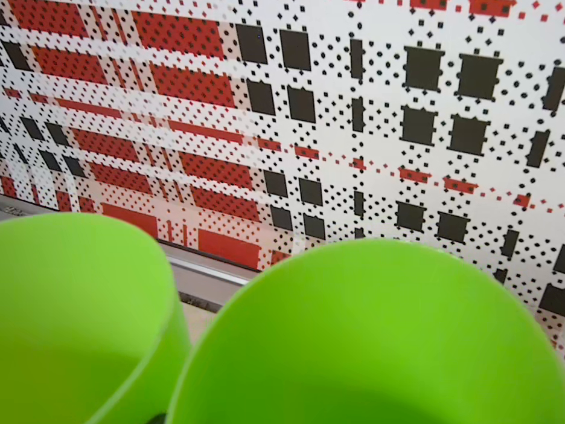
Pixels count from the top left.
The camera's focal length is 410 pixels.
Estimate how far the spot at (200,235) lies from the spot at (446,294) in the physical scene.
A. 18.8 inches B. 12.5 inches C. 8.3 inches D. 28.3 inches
B.
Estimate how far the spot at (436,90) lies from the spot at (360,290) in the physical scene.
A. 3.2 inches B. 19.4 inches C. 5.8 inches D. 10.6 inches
C.
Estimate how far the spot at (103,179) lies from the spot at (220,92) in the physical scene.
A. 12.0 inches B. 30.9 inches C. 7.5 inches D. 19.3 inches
C.
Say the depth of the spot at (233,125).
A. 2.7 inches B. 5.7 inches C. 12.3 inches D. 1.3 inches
C.
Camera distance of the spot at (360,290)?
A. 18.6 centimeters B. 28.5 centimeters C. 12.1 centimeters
C.
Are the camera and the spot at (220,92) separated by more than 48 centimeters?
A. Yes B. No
B.
